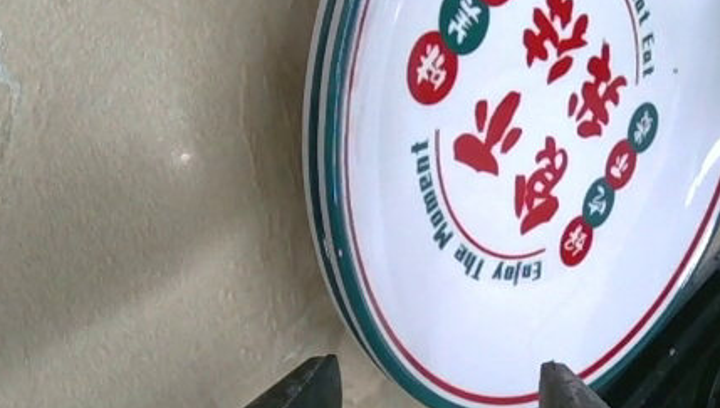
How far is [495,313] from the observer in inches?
9.03

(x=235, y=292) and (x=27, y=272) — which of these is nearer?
(x=27, y=272)

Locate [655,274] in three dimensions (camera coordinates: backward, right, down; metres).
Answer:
(-0.274, 0.117, 0.028)

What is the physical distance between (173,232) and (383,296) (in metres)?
0.06

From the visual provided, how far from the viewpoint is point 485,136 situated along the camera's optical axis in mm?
210

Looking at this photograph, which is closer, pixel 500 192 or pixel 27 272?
pixel 27 272

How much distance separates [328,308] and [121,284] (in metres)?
0.06

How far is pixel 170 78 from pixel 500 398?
13.6 centimetres

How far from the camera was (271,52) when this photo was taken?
177mm

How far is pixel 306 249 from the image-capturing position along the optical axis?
0.20 metres

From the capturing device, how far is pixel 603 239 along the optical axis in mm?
256

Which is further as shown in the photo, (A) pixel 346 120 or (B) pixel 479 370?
(B) pixel 479 370

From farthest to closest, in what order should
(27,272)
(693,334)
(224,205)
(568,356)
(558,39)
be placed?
(693,334) > (568,356) > (558,39) > (224,205) > (27,272)

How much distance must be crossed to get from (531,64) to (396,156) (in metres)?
0.06

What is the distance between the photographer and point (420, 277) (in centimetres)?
20.6

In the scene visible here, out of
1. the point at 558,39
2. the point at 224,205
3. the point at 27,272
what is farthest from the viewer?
the point at 558,39

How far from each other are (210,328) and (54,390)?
3.6cm

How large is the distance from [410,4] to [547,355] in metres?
0.13

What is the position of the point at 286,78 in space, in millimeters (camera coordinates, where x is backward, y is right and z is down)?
(-181, -17, -30)

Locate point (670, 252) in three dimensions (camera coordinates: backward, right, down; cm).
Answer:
(-27.4, 12.4, 1.9)

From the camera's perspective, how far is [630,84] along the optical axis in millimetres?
242

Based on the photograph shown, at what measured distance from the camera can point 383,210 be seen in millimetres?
192

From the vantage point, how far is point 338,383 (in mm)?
143
